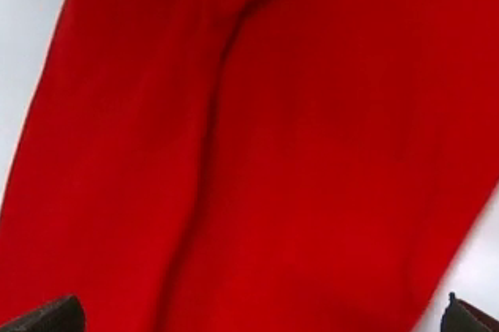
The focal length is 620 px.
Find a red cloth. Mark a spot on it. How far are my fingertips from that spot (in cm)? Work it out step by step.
Where the fingertips would meet: pixel (259, 314), depth ≈ 14.9 cm
Red cloth: pixel (286, 176), depth ≈ 26.1 cm
Ahead = object depth - fingertip depth = 26.1 - 14.9 = 11.2 cm
Right of the fingertips ≈ 0.7 cm
Down from the fingertips ≈ -4.3 cm
Distance = sqrt(ahead^2 + right^2 + down^2) = sqrt(11.2^2 + 0.7^2 + (-4.3)^2) = 12.0 cm
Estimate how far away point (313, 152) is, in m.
0.258
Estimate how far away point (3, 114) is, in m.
0.305
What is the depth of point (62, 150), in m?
0.293
